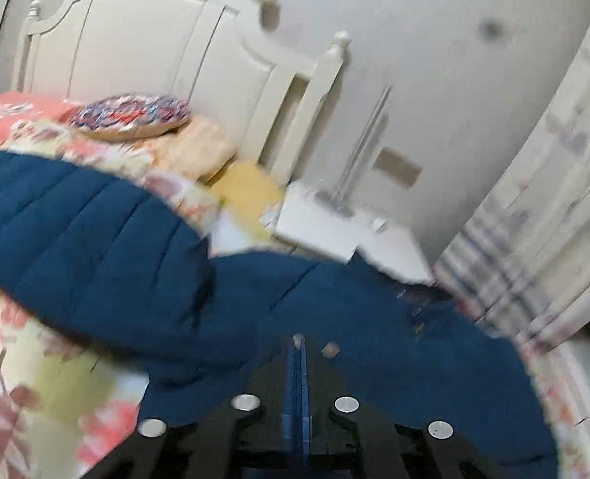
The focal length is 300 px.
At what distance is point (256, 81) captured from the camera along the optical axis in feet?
2.800

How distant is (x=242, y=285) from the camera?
294mm

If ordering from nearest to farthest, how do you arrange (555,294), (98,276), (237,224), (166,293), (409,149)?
(98,276) < (166,293) < (237,224) < (555,294) < (409,149)

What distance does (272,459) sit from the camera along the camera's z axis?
0.057 m

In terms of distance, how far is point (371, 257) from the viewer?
0.821m

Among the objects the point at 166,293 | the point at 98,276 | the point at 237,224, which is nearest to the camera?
the point at 98,276

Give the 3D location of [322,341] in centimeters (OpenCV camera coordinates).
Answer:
(2.7, 9.8, 27.5)

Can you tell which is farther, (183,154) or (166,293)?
(183,154)

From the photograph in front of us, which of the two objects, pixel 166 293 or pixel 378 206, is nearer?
pixel 166 293

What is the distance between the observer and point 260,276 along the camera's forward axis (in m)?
0.316

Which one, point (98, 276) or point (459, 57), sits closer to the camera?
point (98, 276)

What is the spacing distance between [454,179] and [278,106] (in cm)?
70.6

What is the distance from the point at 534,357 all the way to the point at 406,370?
19.31 inches

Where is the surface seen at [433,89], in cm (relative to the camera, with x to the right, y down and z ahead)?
(47.5, -53.8, 86.6)

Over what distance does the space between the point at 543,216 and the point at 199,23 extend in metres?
1.236

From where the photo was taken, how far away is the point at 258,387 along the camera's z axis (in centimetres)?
8.1

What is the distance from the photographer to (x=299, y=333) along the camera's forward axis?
0.273 m

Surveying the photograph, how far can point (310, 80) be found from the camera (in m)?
0.833

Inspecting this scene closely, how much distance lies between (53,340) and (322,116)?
97.0cm

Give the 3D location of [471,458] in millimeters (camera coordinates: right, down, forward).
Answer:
(41, 49, 45)

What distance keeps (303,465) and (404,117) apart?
1.068 m

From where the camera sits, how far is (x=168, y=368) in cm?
18.7

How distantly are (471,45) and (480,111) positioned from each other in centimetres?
26.1
